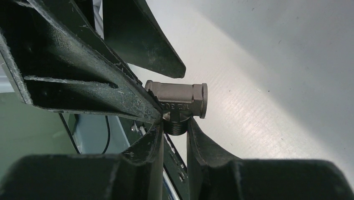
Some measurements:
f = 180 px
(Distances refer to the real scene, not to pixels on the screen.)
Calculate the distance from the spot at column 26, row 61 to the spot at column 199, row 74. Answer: 191 mm
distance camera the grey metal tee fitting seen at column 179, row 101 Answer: 123 mm
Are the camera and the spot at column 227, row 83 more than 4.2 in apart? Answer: yes
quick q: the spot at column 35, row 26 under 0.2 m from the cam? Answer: yes
